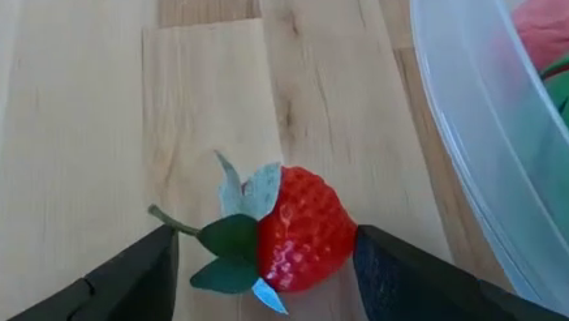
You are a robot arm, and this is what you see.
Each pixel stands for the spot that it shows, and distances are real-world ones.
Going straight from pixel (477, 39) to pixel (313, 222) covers 55 mm.
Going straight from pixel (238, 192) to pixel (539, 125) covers 72 mm.
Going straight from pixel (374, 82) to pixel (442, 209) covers 46 mm.
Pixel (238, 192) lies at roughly 120 mm from the camera.
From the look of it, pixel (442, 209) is 130 mm from the camera.
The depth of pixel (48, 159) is 126 mm.
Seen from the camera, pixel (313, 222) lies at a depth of 106 mm.
